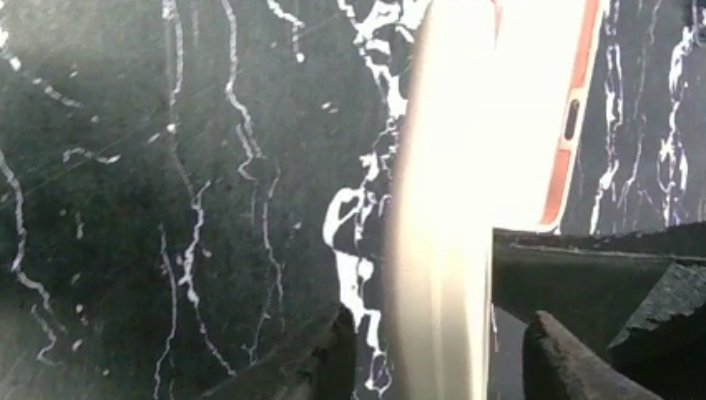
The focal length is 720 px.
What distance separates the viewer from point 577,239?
0.587 ft

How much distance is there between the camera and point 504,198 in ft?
0.990

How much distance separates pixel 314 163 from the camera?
23.1 cm

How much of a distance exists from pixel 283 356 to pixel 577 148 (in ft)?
0.901

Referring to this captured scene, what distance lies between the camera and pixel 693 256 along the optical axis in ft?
0.562

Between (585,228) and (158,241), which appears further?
(585,228)

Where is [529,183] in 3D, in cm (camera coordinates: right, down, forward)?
(7.9, -0.7, 31.5)

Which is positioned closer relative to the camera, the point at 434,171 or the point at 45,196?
the point at 434,171

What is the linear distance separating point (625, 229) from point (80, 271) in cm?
31.8

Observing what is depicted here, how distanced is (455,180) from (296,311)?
0.148 meters

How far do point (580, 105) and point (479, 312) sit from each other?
25.0 cm

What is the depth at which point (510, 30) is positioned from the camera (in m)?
0.290

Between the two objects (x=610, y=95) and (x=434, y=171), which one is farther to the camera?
(x=610, y=95)

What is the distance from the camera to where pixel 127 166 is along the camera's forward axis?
18.8 cm

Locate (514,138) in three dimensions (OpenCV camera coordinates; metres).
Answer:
(0.069, -0.026, 0.301)

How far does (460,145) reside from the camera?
0.313 ft

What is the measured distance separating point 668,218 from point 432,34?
1.301 ft

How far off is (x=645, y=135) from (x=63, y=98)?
33.3 cm

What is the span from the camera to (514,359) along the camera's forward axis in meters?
0.108

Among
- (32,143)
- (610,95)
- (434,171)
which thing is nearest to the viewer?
(434,171)

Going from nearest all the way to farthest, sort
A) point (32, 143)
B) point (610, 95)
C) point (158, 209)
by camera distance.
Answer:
point (32, 143) < point (158, 209) < point (610, 95)

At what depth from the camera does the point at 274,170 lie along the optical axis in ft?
0.722

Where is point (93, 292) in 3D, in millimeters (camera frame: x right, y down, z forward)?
(-63, 23, 186)
